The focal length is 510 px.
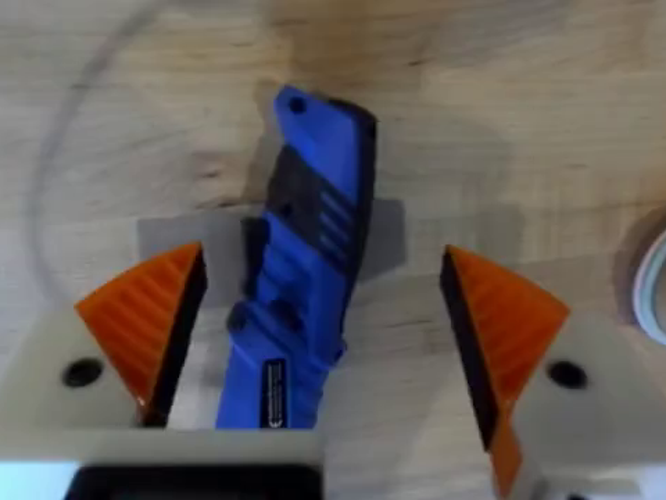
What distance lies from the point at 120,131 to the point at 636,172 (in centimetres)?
25.8

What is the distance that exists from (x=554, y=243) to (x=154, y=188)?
205 millimetres

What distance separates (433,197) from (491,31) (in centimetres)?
8.1

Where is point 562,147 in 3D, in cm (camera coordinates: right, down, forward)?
(11.6, -5.2, 26.0)

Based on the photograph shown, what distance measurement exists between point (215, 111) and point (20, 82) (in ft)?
0.26

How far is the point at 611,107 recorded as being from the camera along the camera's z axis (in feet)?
0.85

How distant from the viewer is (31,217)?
0.22 metres

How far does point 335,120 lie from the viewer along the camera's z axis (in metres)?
0.20

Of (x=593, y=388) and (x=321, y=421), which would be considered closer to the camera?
(x=593, y=388)

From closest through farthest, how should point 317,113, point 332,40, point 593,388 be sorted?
point 593,388 < point 317,113 < point 332,40

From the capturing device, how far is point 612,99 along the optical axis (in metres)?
0.26

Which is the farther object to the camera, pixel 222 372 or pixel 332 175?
pixel 222 372

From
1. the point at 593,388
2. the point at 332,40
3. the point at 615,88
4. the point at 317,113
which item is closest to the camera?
the point at 593,388

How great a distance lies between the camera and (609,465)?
0.10 m

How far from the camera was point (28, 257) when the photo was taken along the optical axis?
0.731 ft

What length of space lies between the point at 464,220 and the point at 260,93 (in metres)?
0.12

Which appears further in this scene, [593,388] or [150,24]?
[150,24]

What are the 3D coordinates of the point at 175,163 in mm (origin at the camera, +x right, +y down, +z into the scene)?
(-71, -39, 224)

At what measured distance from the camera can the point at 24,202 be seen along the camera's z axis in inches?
8.49

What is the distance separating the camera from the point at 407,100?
0.779 ft

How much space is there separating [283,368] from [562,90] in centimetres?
18.8

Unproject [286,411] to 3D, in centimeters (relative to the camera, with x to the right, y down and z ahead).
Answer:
(-2.0, 7.0, 22.0)

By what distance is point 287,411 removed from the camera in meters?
0.22
